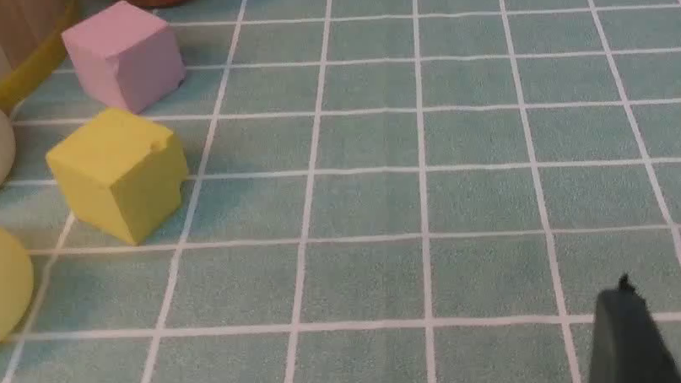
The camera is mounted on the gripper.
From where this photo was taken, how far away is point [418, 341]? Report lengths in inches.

10.3 inches

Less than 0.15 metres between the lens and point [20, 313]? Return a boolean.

false

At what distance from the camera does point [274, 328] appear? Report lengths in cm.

27.2 centimetres

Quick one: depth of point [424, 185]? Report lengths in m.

0.314 metres

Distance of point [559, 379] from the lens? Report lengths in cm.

24.6 centimetres

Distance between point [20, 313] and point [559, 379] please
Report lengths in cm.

18.4 centimetres

